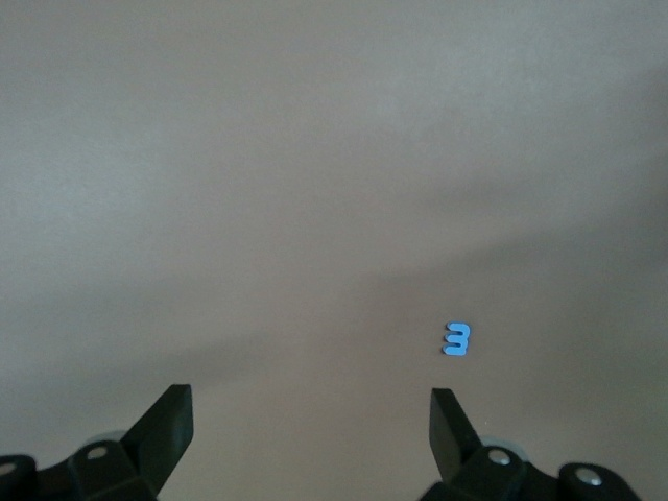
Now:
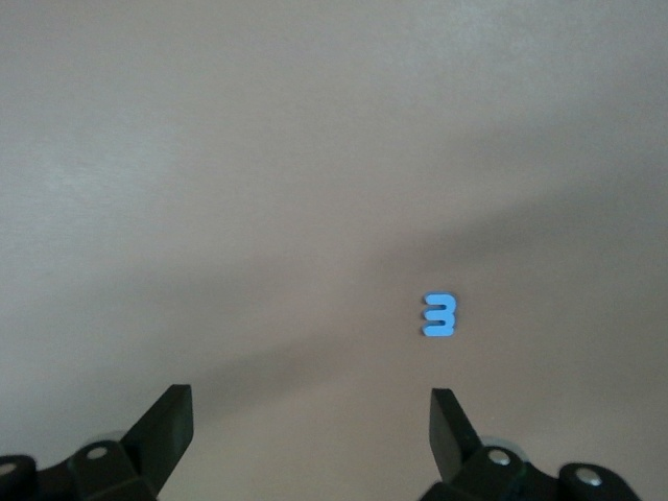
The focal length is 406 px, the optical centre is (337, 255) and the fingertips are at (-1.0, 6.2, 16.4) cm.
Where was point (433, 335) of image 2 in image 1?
[451, 354]
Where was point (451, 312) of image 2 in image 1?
[466, 336]
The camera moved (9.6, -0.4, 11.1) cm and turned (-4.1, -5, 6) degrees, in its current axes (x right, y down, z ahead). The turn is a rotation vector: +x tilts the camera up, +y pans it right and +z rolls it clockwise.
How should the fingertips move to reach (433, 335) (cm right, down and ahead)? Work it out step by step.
In image 1: (451, 354)
Lens distortion: small
Without the rotation = (451, 354) rotated by (4.1, 5, -6) degrees = (497, 312)
Disparity in x = 497 - 433 = 64 px
Pixels from centre = 497 - 337 = 160 px
Depth = (focal length · move right - pixels from centre · move ahead) / disparity = (406 · 9.6 - 160 · 11.1) / 64 = (3897.6 - 1776) / 64 = 2121.6 / 64 = 33.1 cm
Right of the camera = (x - centre x) · depth / focal length = (433 - 337) · 33.1 / 406 = 7.8 cm
Down from the camera = (y - centre y) · depth / focal length = (335 - 255) · 33.1 / 406 = 6.5 cm
Offset = (right, down, depth) - fingertips = (7.8, 6.5, 33.1) - (-1.0, 6.2, 16.4) = (8.8, 0.3, 16.7) cm
Would closing now pinch that exact spot? no
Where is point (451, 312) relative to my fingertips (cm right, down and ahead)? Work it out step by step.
In image 1: (466, 336)
Lens distortion: small
Without the rotation = (466, 336) rotated by (4.1, 5, -6) degrees = (511, 292)
Disparity in x = 511 - 451 = 60 px
Pixels from centre = 511 - 337 = 174 px
Depth = (focal length · move right - pixels from centre · move ahead) / disparity = (406 · 9.6 - 174 · 11.1) / 60 = (3897.6 - 1931.4) / 60 = 1966.2 / 60 = 32.8 cm
Right of the camera = (x - centre x) · depth / focal length = (451 - 337) · 32.8 / 406 = 9.2 cm
Down from the camera = (y - centre y) · depth / focal length = (312 - 255) · 32.8 / 406 = 4.6 cm
Offset = (right, down, depth) - fingertips = (9.2, 4.6, 32.8) - (-1.0, 6.2, 16.4) = (10.2, -1.6, 16.4) cm
Would closing now pinch that exact spot? no
